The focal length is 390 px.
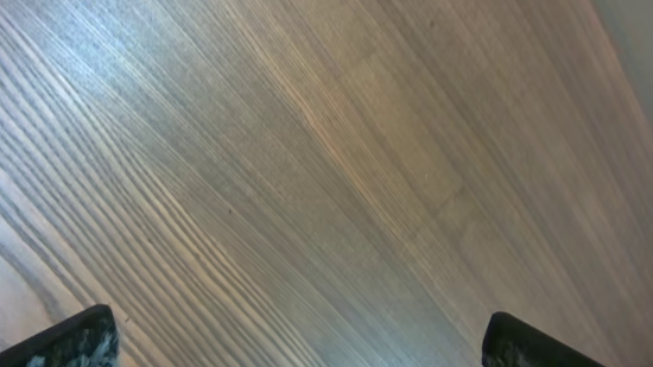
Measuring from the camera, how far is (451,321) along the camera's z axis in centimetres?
40.0

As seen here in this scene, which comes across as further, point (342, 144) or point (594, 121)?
point (594, 121)

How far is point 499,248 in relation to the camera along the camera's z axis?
1.391 feet

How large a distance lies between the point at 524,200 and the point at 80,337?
1.478 ft

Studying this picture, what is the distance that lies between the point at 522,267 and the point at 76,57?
0.471m

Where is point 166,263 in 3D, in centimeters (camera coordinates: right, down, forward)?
(-12.4, 6.2, 29.2)

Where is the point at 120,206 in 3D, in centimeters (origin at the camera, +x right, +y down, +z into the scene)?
(-15.4, 1.7, 27.8)

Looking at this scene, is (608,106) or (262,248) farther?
(608,106)

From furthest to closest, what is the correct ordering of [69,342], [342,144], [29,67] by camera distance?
1. [342,144]
2. [29,67]
3. [69,342]

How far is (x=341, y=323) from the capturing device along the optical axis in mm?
351

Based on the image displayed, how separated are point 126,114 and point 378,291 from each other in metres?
0.265

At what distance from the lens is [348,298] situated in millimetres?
353

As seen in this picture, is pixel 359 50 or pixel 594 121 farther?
pixel 594 121

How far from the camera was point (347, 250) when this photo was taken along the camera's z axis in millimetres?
352

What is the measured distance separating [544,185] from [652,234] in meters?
0.210

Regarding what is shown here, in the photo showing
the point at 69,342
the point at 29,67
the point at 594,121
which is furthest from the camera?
the point at 594,121

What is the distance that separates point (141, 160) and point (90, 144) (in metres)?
0.036

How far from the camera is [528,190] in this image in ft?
1.443

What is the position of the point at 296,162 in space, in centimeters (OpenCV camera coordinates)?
(-2.7, -1.8, 33.2)

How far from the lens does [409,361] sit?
0.381m

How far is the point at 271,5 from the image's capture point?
0.322m

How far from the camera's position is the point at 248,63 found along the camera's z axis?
31.5cm

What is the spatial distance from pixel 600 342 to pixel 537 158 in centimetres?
25.5
